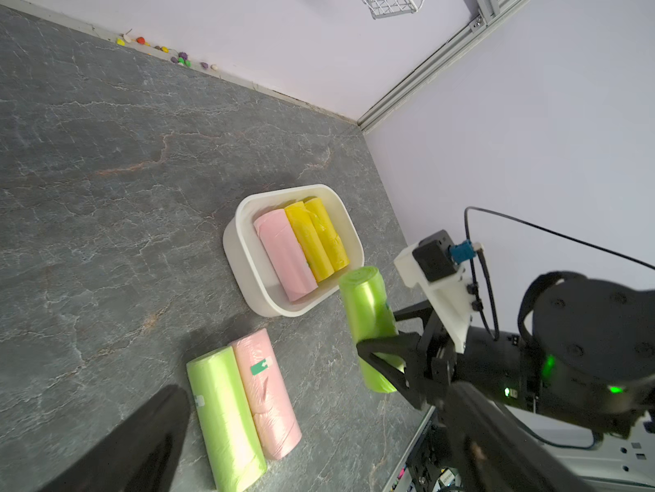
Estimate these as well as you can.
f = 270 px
Measure how much further back point x=383, y=61 is relative to point x=258, y=282.
about 35.9 cm
Give me the range from the camera to point x=482, y=169.
about 73.0 cm
Not the pixel distance, the real one: how far is point x=482, y=169 from point x=337, y=469?
about 69.7 cm
So how far away from us is point x=165, y=132 in this picture?
about 37.3 cm
What's the distance from my viewpoint to point x=337, y=469?
about 39.8 cm
How far away from the viewer does point x=220, y=294 sit?
about 35.5 cm
